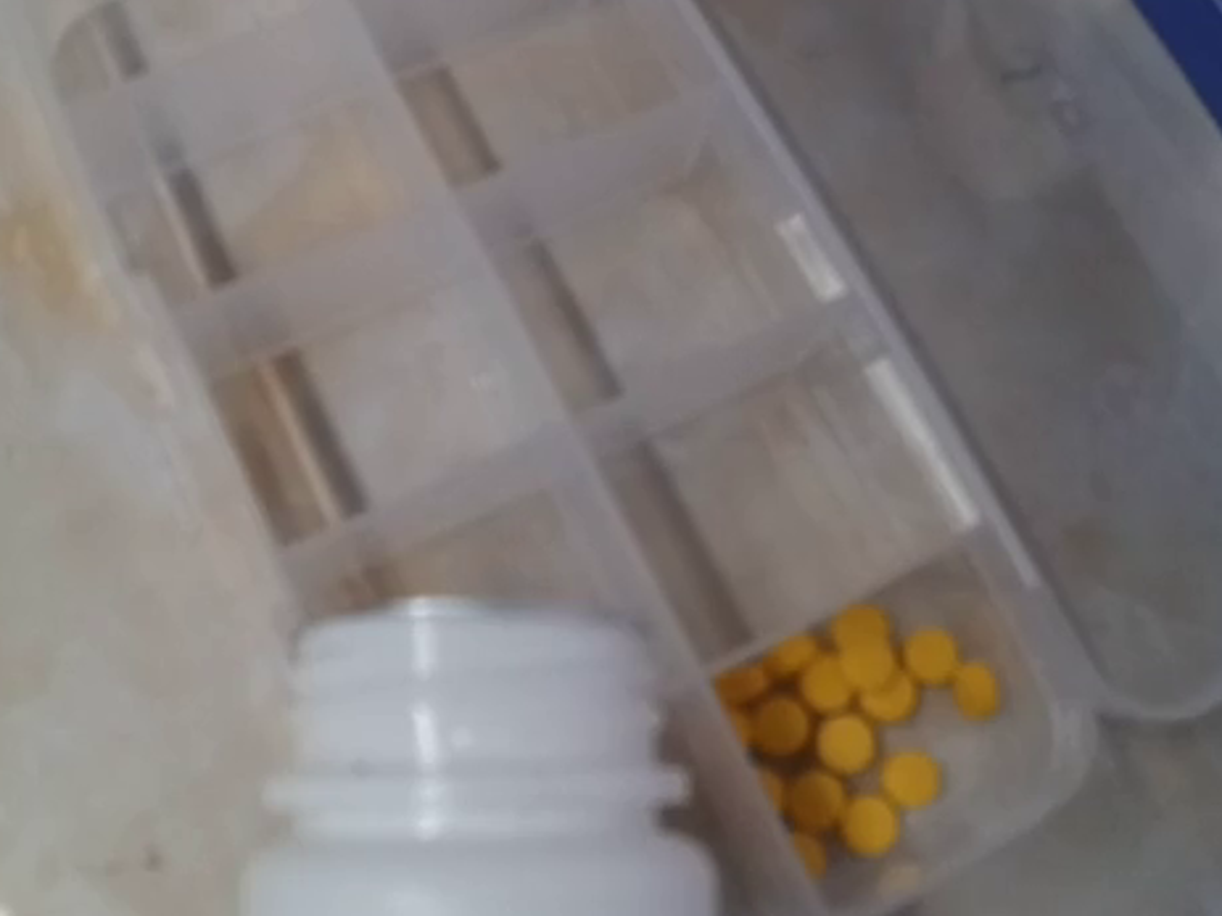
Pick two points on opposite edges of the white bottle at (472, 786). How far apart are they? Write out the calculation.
Real span ≈ 2.7 cm
Edge pixels: (270, 786), (684, 786)
Span in the image = 684 − 270 = 414 px
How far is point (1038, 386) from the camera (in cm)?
14.5
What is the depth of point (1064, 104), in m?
0.16
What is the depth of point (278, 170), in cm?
15.0
